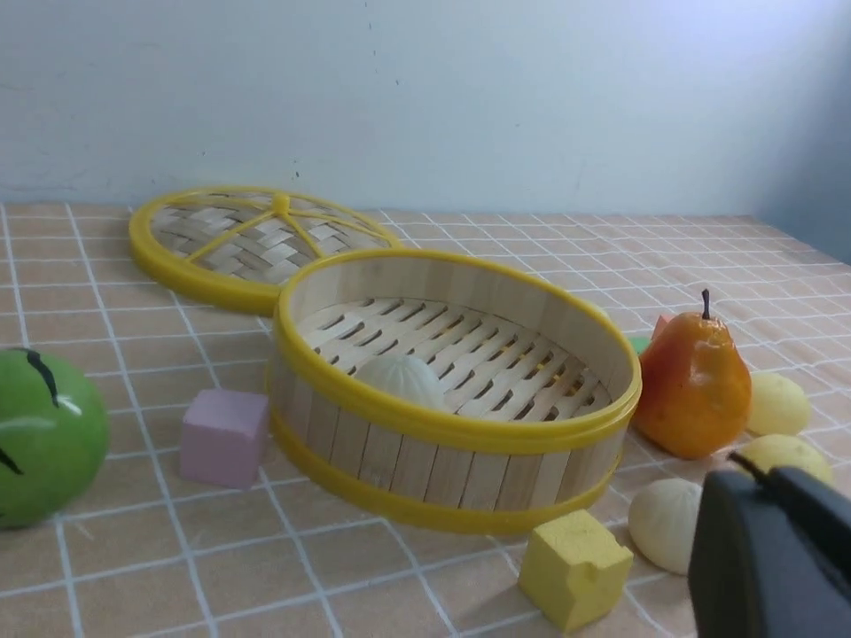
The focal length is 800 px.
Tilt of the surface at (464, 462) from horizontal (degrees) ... 88
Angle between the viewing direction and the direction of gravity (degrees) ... 65
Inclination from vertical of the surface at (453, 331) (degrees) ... 90
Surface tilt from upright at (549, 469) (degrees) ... 1
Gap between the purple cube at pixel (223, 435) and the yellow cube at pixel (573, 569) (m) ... 0.135
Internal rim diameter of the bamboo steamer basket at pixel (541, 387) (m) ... 0.211
